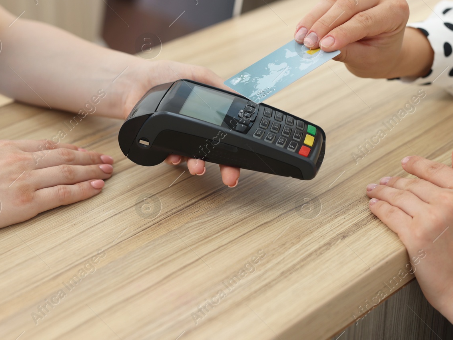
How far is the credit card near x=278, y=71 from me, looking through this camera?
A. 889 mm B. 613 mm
B
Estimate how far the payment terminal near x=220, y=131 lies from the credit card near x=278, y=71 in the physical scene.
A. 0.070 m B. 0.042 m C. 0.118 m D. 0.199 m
A
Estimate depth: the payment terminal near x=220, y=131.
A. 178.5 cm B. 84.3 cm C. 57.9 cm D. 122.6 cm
C
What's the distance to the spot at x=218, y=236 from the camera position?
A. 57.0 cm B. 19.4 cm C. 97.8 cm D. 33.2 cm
A
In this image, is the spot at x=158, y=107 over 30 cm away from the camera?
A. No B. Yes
B
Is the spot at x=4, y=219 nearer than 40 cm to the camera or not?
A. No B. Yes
A
